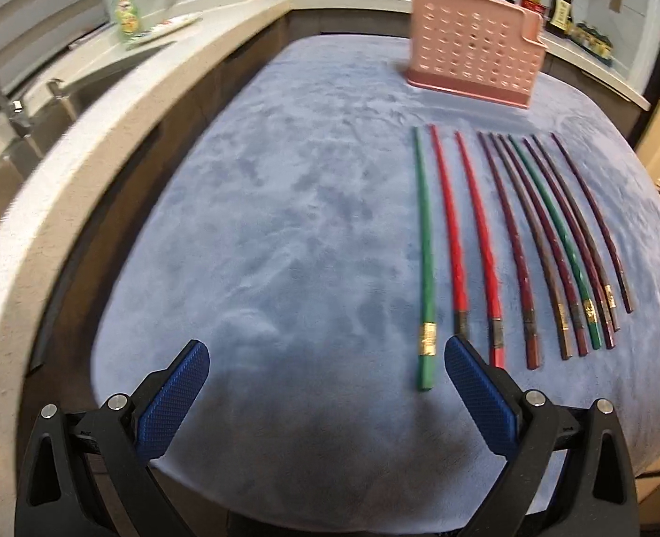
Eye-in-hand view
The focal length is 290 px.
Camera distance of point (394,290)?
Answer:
17.6 centimetres.
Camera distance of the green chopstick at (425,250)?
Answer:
18.8 centimetres.
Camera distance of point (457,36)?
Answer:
23.2 centimetres.
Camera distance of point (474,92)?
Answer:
29.3 centimetres.
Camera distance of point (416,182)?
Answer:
22.1 centimetres.
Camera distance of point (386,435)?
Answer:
13.5 centimetres.
